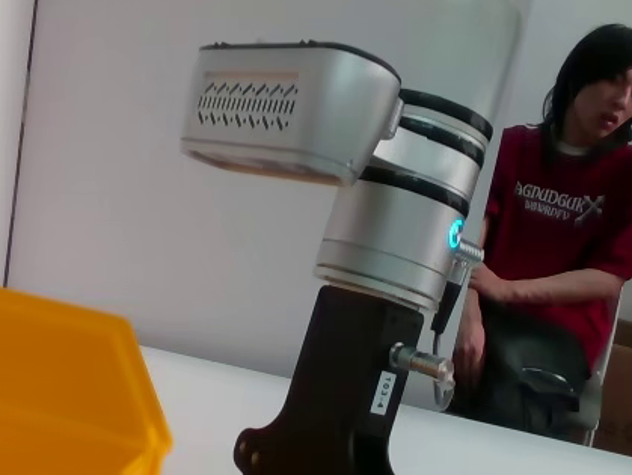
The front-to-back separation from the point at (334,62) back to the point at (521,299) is 1.7 meters.
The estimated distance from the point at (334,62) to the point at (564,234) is 1.8 meters.
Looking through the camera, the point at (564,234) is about 2.1 meters away.
